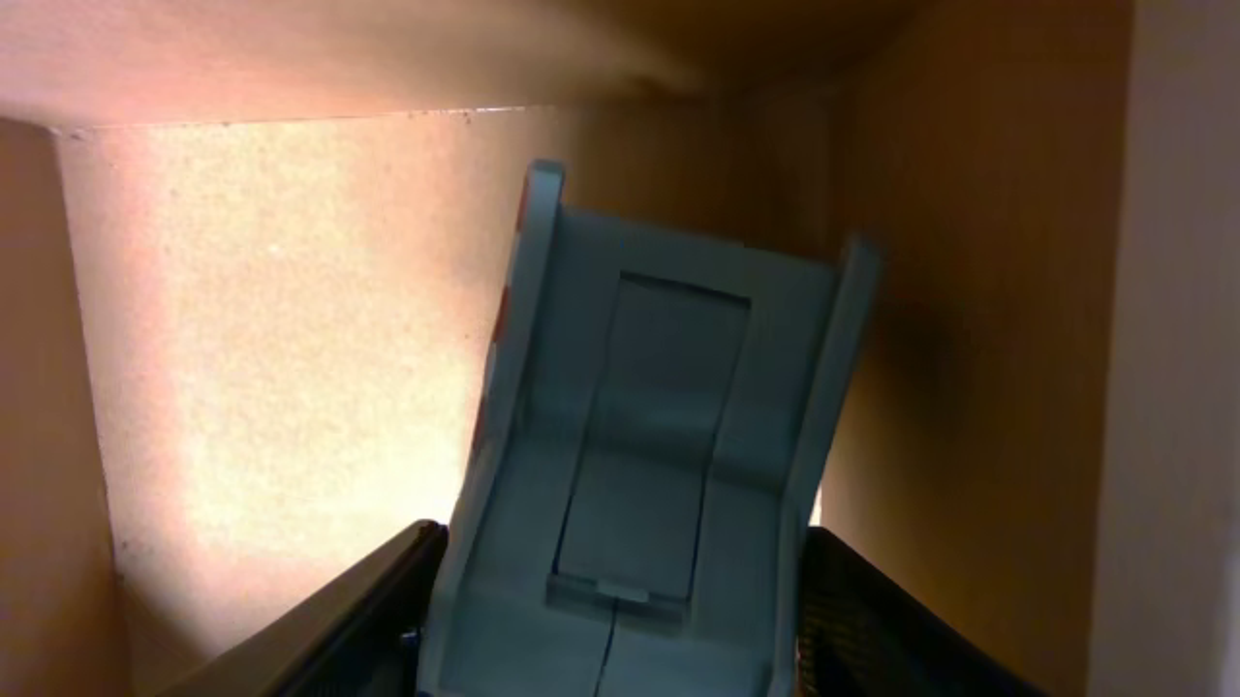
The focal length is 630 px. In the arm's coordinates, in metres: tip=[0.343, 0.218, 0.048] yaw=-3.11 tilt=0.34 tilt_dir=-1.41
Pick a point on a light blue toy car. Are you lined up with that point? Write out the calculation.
Light blue toy car: pixel (650, 446)
Going straight down, the gripper lands at: (613, 576)
Offset right in the image ≈ 0.005 m
Offset up in the image ≈ 0.022 m
Image right, in the arm's axes = (cos(yaw), sin(yaw)) = (cos(-3.11), sin(-3.11)) = (-1.000, -0.032)
Image up, in the arm's axes = (-sin(yaw), cos(yaw)) = (0.032, -1.000)
Move = offset right * image right + offset up * image up = 0.005 * (-1.000, -0.032) + 0.022 * (0.032, -1.000) = (-0.004, -0.022) m
New position = tip + move = (0.343, 0.218) + (-0.004, -0.022) = (0.339, 0.196) m
Distance to move = sqrt((-0.004)^2 + (-0.022)^2) = 0.022 m
Lined up (within 0.02 m)? 0.022 >= 0.02, so no
